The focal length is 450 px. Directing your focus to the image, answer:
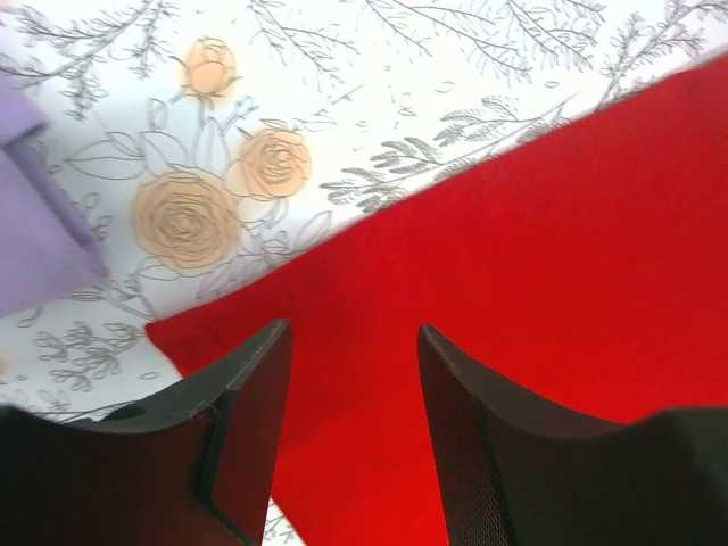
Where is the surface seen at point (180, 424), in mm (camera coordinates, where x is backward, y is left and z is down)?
(-64, 25, 21)

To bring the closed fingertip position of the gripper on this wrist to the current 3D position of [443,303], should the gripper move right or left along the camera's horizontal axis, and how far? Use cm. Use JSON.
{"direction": "right", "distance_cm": 4.2}

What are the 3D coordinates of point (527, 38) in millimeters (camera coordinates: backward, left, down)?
(-175, -68, -95)

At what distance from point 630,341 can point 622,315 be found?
0.018m

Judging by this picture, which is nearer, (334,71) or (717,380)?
(334,71)

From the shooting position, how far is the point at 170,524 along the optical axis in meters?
0.062

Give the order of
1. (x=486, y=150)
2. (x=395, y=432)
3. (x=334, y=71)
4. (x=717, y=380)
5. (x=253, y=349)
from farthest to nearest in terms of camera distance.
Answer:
(x=717, y=380), (x=395, y=432), (x=486, y=150), (x=334, y=71), (x=253, y=349)

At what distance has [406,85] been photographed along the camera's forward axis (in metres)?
0.171

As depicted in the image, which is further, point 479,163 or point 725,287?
point 725,287

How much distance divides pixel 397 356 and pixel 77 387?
0.448 ft

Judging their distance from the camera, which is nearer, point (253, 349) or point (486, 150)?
point (253, 349)

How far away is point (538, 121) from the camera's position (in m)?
0.187

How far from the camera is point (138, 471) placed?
0.163 feet

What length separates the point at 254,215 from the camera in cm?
17.5

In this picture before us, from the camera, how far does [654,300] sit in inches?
8.96

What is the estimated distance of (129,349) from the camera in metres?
0.181

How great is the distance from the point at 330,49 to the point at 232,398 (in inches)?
5.22

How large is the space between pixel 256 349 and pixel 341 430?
115 mm

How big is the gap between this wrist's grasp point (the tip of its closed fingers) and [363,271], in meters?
0.047

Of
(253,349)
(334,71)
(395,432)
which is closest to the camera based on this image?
(253,349)

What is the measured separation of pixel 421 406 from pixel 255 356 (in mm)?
132

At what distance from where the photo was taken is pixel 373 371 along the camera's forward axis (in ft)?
0.680

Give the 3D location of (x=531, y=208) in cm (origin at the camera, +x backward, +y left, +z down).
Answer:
(-19.7, -7.8, -3.0)

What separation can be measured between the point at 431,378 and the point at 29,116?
147 mm

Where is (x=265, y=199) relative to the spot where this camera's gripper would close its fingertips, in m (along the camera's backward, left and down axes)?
(-0.025, 0.033, -0.048)

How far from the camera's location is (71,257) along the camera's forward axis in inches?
5.73

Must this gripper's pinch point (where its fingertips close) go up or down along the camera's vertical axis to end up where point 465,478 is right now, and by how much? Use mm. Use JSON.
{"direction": "down", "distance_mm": 19}
